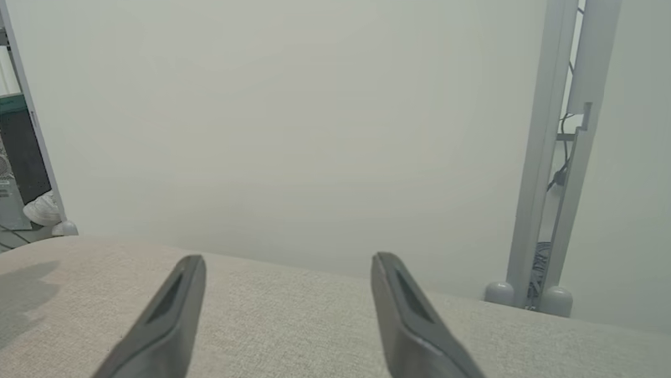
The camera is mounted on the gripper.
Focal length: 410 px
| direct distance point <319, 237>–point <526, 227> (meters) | 0.318 |
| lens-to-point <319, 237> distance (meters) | 0.730 |
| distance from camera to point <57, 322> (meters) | 0.330 |
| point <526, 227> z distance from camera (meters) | 0.622 |
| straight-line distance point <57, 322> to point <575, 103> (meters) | 0.622 |
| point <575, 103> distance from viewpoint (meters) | 0.553 |
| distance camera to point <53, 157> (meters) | 0.887 |
